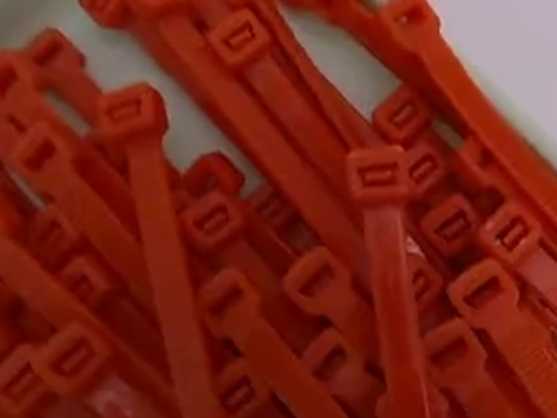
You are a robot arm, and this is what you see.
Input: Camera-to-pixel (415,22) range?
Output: Pixel (415,22) sits about 115 mm away.
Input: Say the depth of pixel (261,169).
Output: Pixel (261,169) sits about 122 mm away.
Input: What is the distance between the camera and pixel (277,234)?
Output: It's roughly 121 mm from the lens.
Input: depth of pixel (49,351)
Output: About 106 mm.
